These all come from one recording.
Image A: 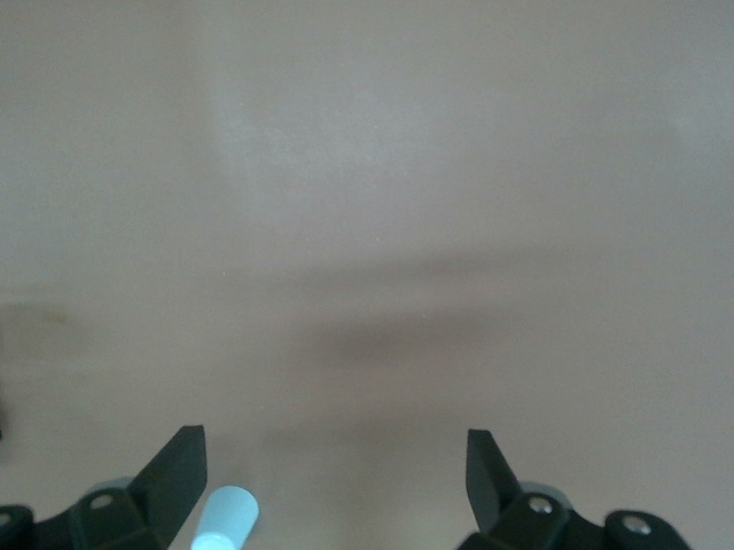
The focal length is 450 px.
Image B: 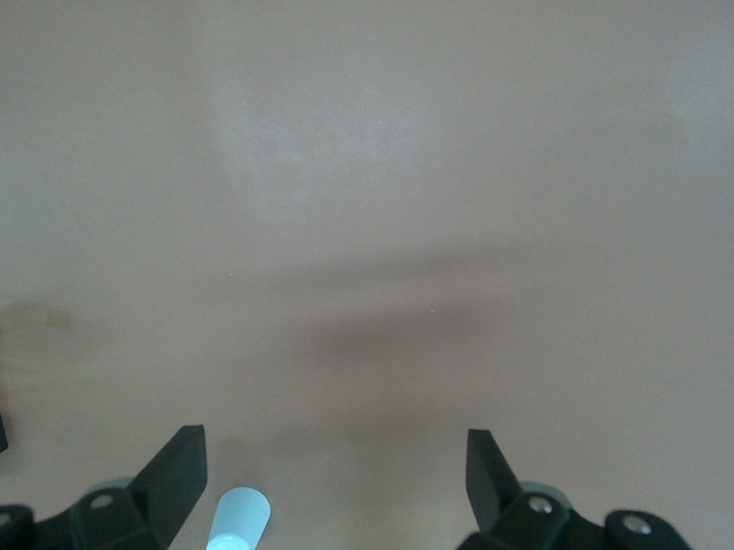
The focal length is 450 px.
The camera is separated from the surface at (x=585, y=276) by 58.5 cm.
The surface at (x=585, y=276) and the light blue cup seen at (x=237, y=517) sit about 56.0 cm from each other.
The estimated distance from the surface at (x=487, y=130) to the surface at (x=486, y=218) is 10.9 cm.
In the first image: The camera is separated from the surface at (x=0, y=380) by 60.5 cm.
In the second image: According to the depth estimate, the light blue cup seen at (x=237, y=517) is 58.3 cm from the camera.
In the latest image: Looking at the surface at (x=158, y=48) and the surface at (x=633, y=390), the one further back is the surface at (x=633, y=390).
